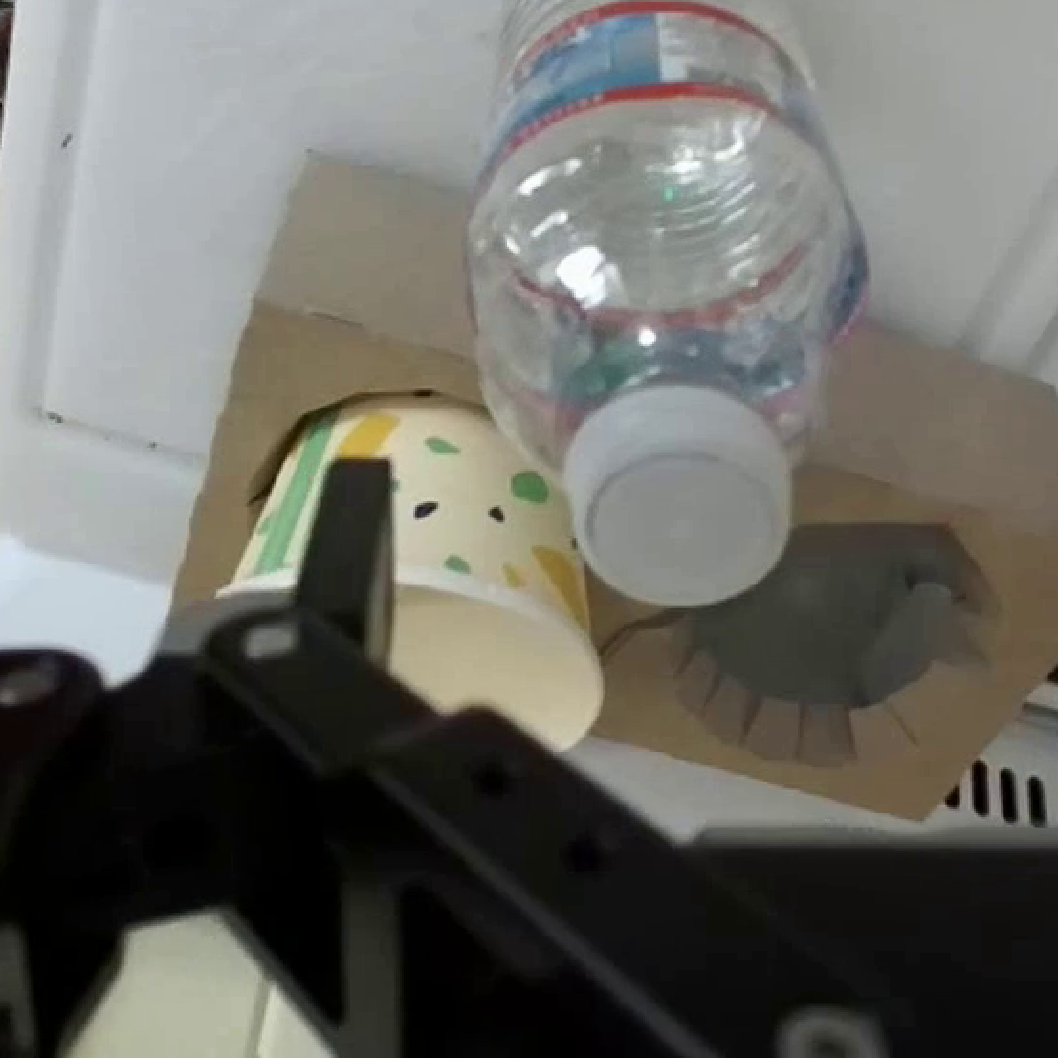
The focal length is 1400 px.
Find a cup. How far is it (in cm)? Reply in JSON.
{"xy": [490, 592], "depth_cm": 28.3}
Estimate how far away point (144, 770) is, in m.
0.11
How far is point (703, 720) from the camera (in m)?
0.37
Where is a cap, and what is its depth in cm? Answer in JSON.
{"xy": [678, 471], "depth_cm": 17.0}
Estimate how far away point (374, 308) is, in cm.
31.1
